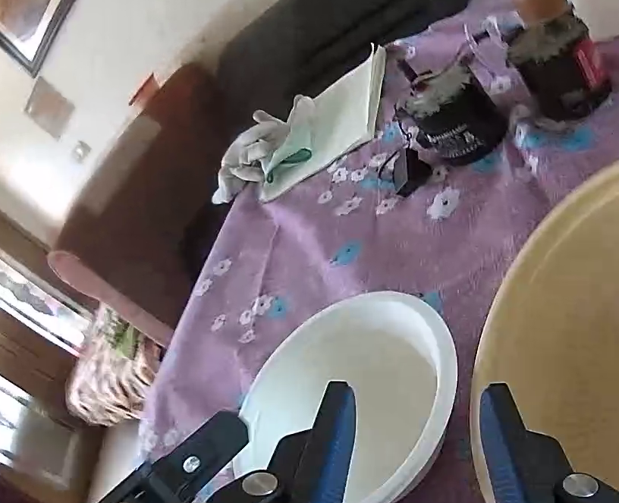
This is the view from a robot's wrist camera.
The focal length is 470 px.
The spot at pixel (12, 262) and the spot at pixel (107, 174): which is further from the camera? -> Looks like the spot at pixel (12, 262).
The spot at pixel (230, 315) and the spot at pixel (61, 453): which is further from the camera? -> Looks like the spot at pixel (61, 453).
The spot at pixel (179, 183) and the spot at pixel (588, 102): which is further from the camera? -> Looks like the spot at pixel (179, 183).
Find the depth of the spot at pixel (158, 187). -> About 1.51 metres from the camera.
